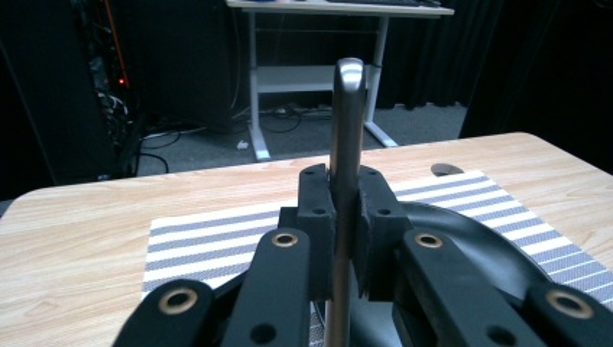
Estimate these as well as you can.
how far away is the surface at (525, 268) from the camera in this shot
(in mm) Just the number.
286
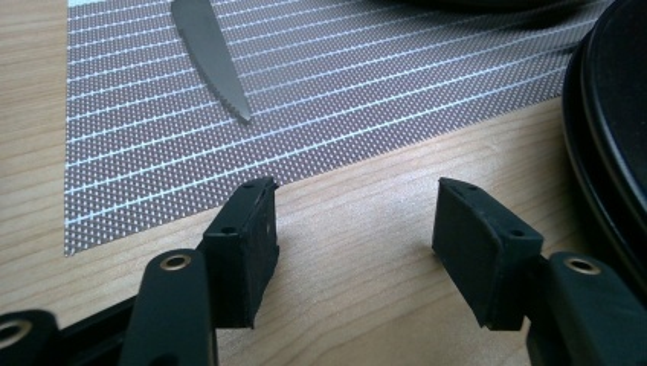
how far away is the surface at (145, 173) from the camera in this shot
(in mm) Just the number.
123
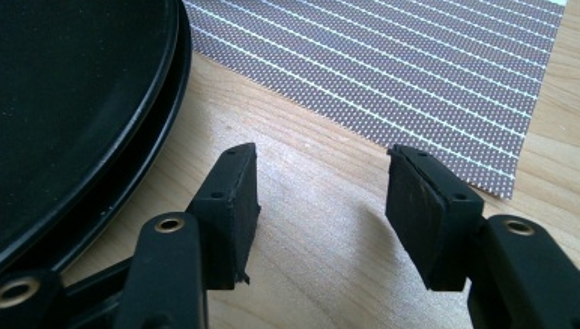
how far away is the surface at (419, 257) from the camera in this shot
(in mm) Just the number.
78
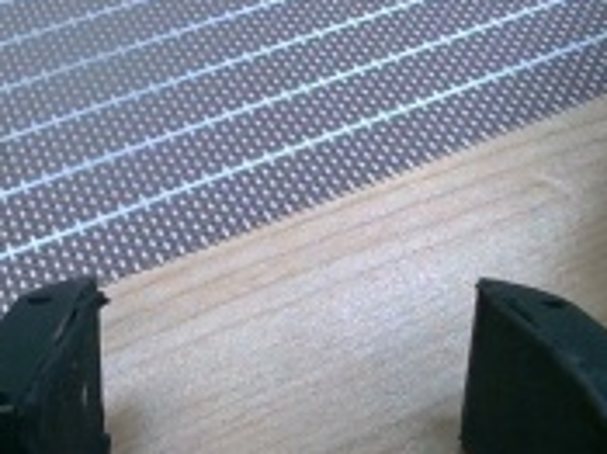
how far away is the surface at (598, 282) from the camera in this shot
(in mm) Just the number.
125
